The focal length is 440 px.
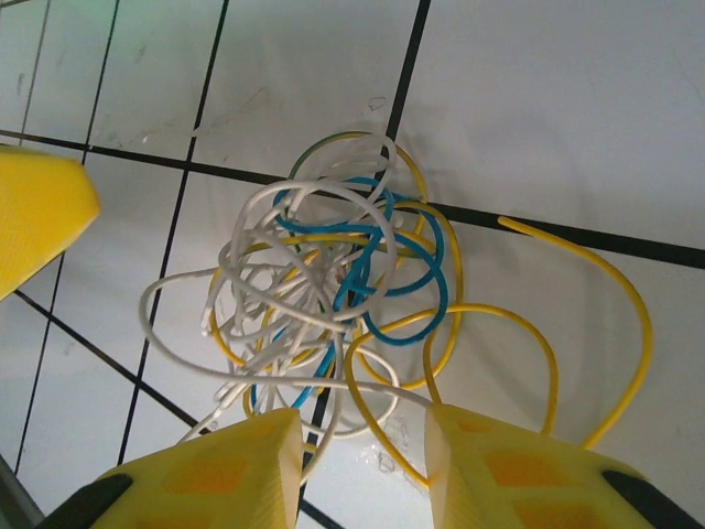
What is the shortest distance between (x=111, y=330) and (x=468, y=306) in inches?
7.11

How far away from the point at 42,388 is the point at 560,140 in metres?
0.290

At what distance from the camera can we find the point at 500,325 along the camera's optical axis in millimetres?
110

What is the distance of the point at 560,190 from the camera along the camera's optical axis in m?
0.105

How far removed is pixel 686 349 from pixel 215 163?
6.55 inches

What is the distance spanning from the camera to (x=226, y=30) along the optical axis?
184mm

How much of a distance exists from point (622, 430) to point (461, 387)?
3.7 centimetres

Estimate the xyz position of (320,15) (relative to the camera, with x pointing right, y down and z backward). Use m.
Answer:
(-0.012, -0.091, -0.155)

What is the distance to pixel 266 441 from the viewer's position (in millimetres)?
75

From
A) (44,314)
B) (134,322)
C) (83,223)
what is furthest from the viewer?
(44,314)

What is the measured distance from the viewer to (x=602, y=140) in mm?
101

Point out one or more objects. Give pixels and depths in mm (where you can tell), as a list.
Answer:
- tiled table [529,88]: 111 mm
- cables [331,276]

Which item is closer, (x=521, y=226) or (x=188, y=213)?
(x=521, y=226)

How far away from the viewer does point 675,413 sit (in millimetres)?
89

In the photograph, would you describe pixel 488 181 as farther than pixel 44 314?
No

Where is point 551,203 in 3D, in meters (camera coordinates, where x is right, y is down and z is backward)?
(0.049, -0.016, -0.106)

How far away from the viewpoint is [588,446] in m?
0.095

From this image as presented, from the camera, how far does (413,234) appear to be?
0.122m
